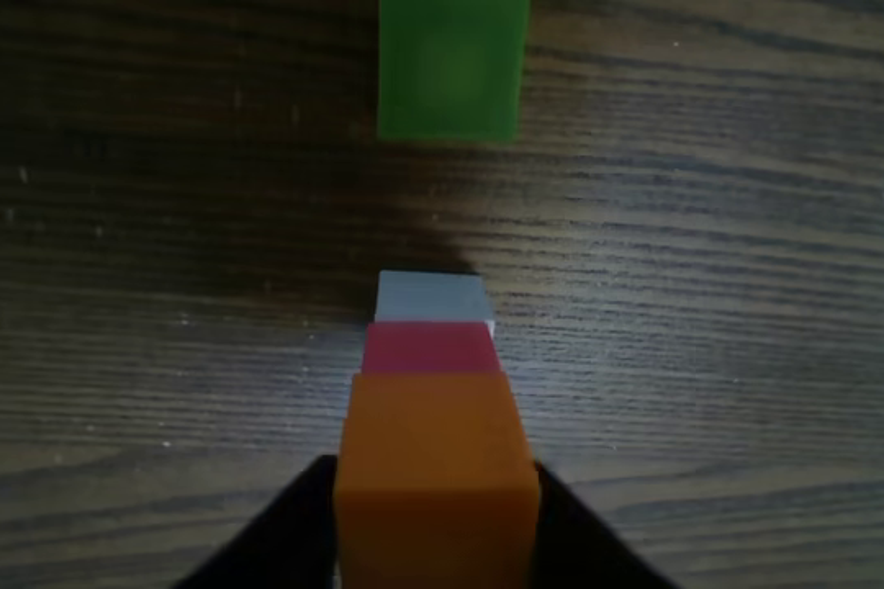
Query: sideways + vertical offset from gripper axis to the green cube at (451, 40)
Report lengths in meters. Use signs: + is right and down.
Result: [0.004, -0.074]
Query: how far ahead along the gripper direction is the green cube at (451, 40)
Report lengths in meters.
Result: 0.029
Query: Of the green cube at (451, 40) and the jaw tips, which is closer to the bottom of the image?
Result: the jaw tips
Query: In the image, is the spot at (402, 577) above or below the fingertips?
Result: below
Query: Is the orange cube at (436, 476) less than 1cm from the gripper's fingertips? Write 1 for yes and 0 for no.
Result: 0
